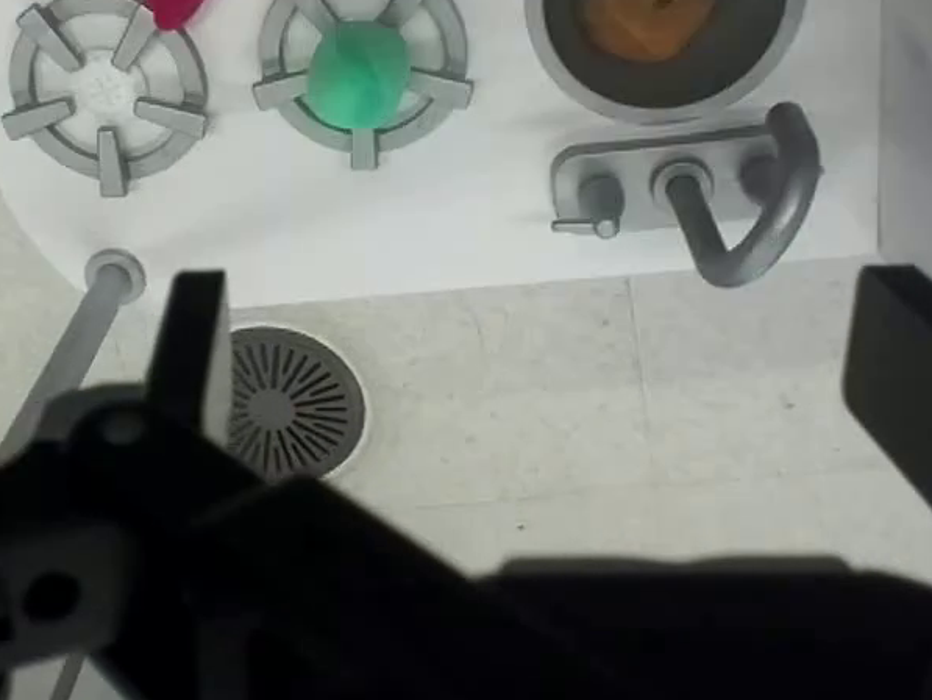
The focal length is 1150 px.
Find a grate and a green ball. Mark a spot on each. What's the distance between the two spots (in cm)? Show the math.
Grate: at (295, 391), depth ≈ 136.2 cm
Green ball: at (358, 75), depth ≈ 64.6 cm
Gap across the image ≈ 30.8 cm
Depth gap = 136.2 - 64.6 = 71.6 cm
Straight-line distance = sqrt(gap across the image^2 + depth gap^2) = sqrt(30.8^2 + 71.6^2) = 77.9 cm
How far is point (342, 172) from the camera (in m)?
0.752
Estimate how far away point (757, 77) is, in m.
0.696
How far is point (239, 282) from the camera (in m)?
0.798
